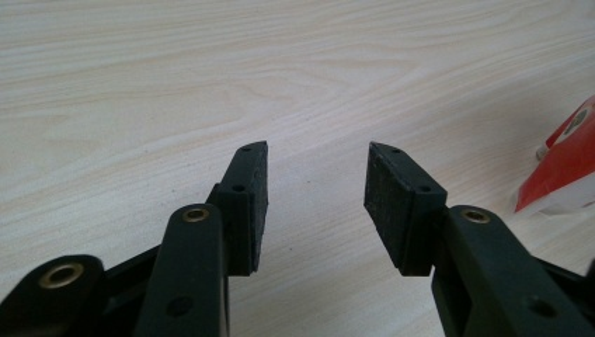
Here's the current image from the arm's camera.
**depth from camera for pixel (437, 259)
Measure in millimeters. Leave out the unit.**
78

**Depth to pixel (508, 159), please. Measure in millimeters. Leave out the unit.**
180

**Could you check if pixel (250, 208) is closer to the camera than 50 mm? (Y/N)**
N

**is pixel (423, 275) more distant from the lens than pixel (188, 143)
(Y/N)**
N

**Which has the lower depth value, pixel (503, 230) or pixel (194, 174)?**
pixel (503, 230)

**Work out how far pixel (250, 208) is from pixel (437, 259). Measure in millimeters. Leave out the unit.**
51

